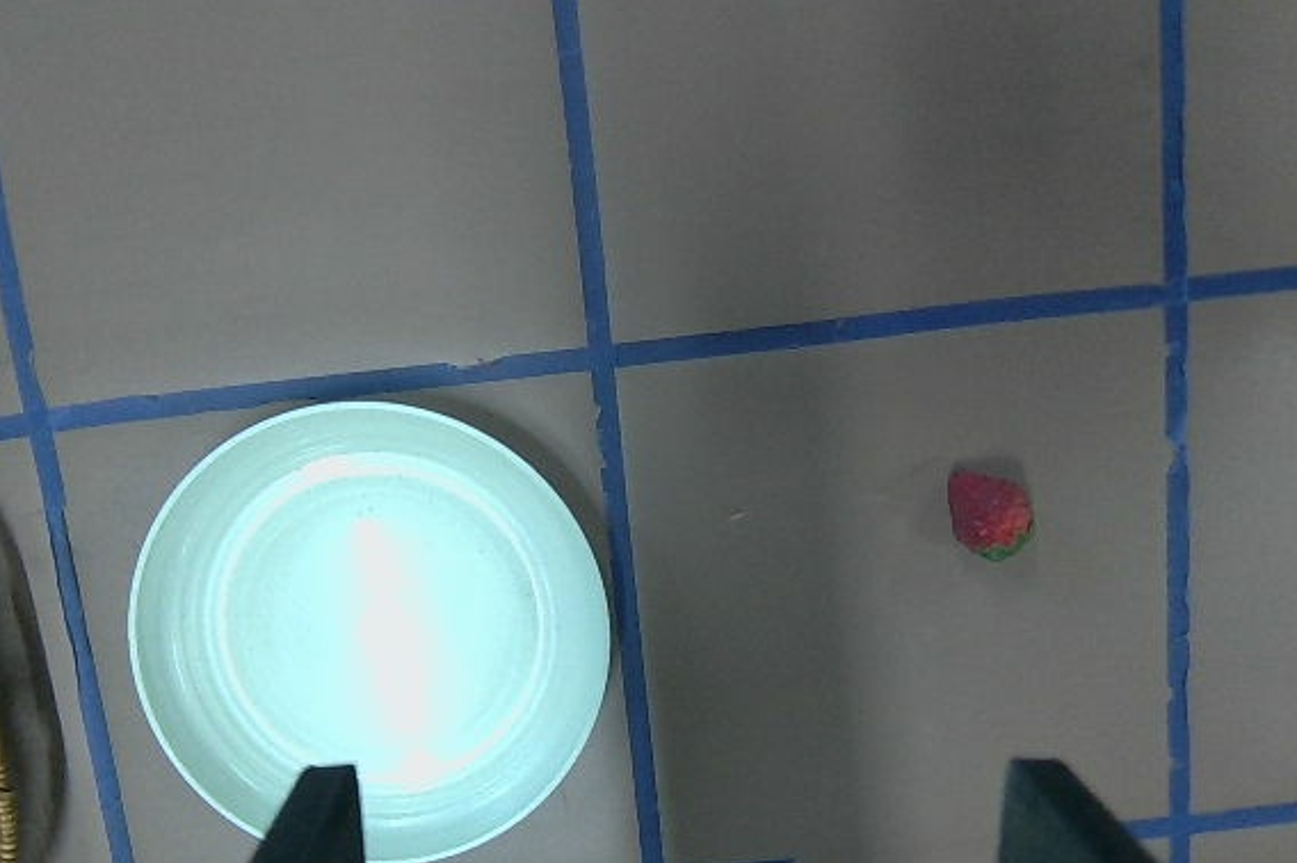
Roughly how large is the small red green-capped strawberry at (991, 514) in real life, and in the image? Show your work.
Actual span ≈ 3.5 cm
Edge pixels: (991, 476), (991, 560)
Span in pixels = 560 − 476 = 84 px
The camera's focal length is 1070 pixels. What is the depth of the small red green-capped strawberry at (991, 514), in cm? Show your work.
Distance from the camera = focal length × actual span / span in pixels = 1070 × 3.5 / 84 = 44.6 cm
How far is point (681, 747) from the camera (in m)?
0.476
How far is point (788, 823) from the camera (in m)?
0.482
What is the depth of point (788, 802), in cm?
48.1
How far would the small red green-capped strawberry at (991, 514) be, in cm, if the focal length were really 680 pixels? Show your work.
Distance from the camera = focal length × actual span / span in pixels = 680 × 3.5 / 84 = 28.3 cm
